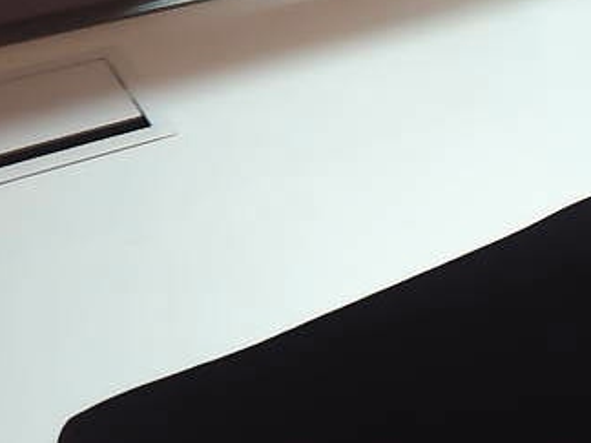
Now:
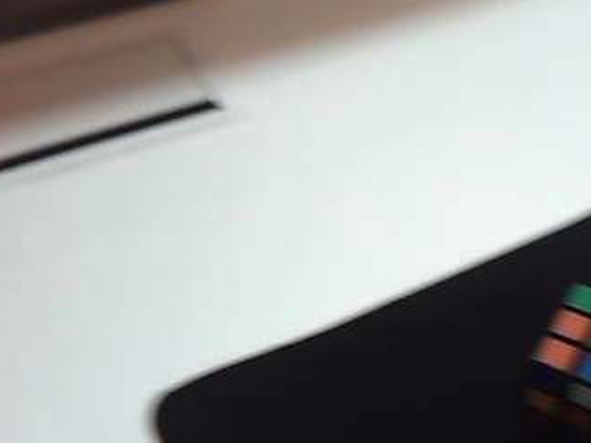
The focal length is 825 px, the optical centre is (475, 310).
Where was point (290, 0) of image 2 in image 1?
[230, 23]
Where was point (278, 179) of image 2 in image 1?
[212, 195]
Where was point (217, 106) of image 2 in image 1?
[153, 125]
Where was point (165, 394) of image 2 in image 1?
[84, 414]
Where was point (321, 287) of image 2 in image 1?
[256, 301]
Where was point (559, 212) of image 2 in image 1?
[502, 225]
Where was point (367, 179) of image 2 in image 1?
[306, 194]
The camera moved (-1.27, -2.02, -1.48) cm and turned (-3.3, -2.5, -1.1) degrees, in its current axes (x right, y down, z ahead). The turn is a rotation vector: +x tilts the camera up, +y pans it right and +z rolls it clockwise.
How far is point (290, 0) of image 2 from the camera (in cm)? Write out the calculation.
In image 1: (230, 23)
Lens distortion: small
Corrected for the turn = (230, 23) rotated by (3.3, 2.5, 1.1) degrees = (270, -32)
Shift in y = -32 - 0 = -32 px
Pixels from centre = -32 - 310 = -342 px
Depth = (focal length · move down - pixels from centre · move ahead) / shift = (825 · (-2.02) - (-342) · (-1.48)) / (-32) = (-1666.5 - 506.16) / (-32) = -2172.66 / (-32) = 67.9 cm
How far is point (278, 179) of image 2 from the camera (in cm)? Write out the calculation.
In image 1: (212, 195)
Lens distortion: small
Corrected for the turn = (212, 195) rotated by (3.3, 2.5, 1.1) degrees = (251, 143)
Shift in y = 143 - 179 = -36 px
Pixels from centre = 143 - 310 = -167 px
Depth = (focal length · move down - pixels from centre · move ahead) / shift = (825 · (-2.02) - (-167) · (-1.48)) / (-36) = (-1666.5 - 247.16) / (-36) = -1913.66 / (-36) = 53.2 cm
